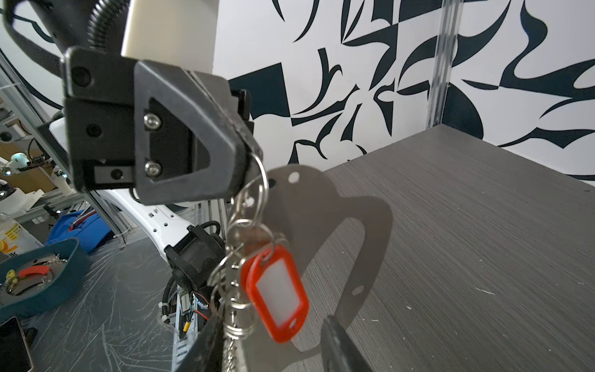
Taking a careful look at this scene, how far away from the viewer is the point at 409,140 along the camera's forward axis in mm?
769

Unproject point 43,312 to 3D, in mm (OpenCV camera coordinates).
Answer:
(-572, 267, 478)

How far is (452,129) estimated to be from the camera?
2.536 ft

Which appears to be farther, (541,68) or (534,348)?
(541,68)

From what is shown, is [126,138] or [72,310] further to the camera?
[72,310]

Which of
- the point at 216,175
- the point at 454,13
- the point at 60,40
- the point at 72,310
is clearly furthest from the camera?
the point at 454,13

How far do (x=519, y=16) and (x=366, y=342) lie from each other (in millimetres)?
712

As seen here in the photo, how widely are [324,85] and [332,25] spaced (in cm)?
13.0

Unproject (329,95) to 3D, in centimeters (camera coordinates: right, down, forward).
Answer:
(8.5, -23.9, 69.7)

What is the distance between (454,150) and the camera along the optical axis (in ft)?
2.261

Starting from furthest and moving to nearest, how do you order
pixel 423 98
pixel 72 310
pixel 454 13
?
pixel 423 98 → pixel 454 13 → pixel 72 310

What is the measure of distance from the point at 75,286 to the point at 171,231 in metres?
0.368

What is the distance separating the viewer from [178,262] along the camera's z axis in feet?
1.156

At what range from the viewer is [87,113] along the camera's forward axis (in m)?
0.105

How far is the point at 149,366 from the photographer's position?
0.372 m

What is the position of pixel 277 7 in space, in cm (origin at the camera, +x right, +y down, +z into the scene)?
(-4.8, -37.6, 54.4)

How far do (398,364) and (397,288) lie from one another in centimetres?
10.9

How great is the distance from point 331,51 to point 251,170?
65.0cm

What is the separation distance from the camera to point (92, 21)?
134mm

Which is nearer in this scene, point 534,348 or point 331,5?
point 534,348

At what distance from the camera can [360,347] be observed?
36.2cm

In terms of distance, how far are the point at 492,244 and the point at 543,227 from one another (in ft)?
0.322

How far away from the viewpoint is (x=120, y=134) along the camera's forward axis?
11.6 cm
